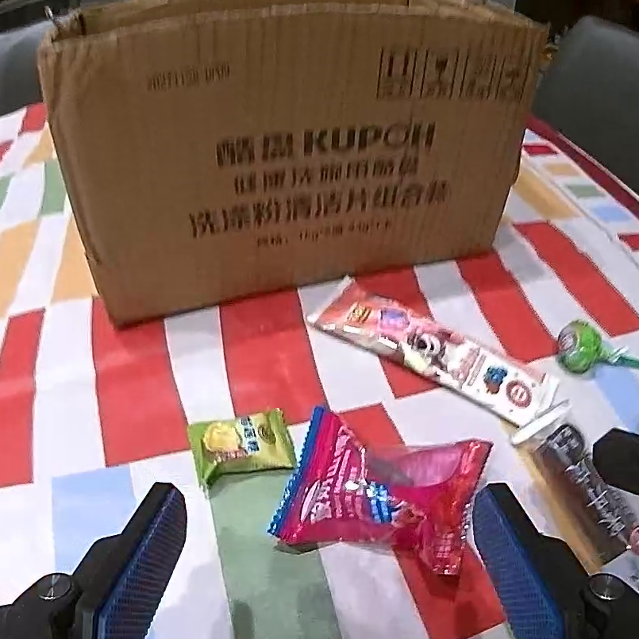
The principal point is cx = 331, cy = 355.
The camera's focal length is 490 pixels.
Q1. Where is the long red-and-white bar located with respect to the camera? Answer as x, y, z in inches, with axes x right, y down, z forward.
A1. (2.0, -0.1, 9.0)

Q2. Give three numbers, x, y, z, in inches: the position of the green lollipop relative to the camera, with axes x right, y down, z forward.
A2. (5.1, -0.3, 8.9)

